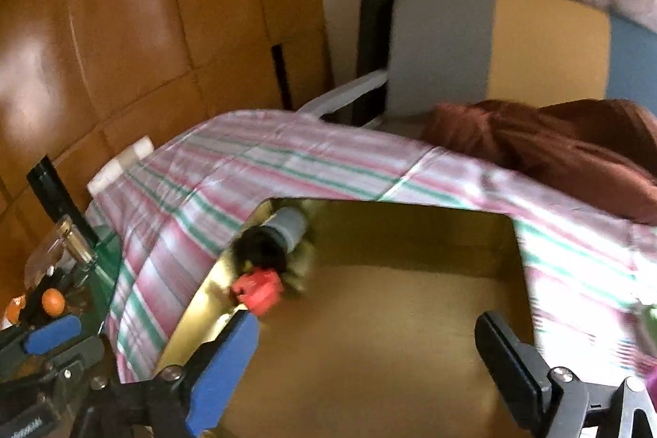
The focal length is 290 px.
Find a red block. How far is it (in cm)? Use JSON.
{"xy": [257, 285], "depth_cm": 26.9}
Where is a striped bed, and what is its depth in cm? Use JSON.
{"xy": [293, 164], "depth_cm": 47.7}
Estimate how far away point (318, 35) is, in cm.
120.4
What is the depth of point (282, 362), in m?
0.233
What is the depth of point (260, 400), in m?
0.205
